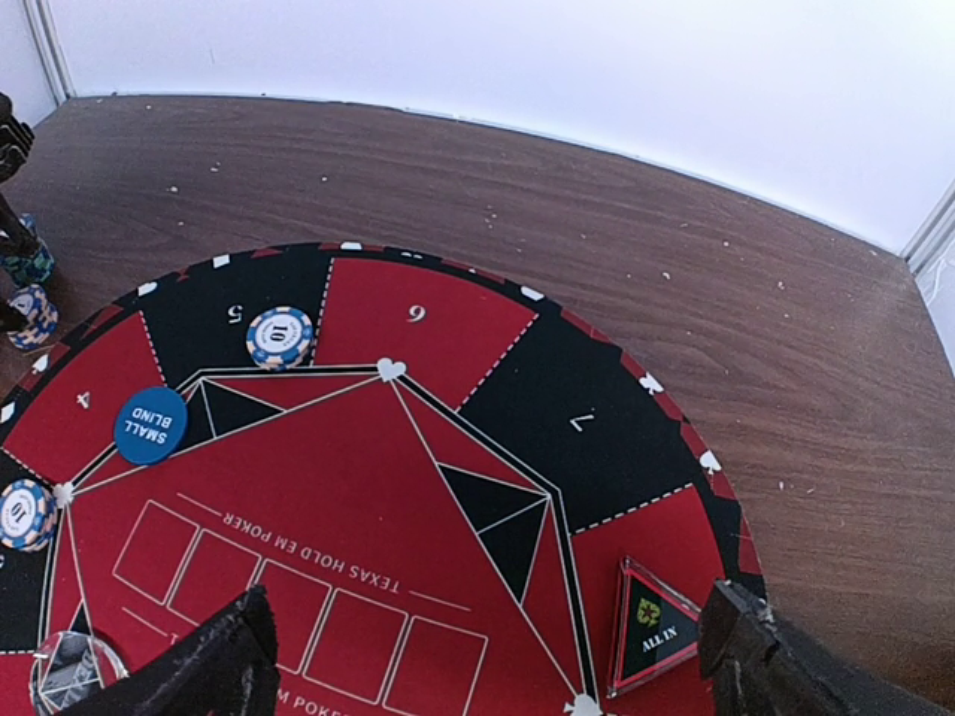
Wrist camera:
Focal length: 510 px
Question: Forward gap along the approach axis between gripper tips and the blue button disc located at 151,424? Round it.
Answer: 0.14 metres.

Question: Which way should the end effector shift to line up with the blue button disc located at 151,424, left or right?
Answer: Left.

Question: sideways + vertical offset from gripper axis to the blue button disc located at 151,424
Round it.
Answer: 0.19 metres left, 0.04 metres down.

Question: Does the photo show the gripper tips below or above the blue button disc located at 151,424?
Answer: Below.

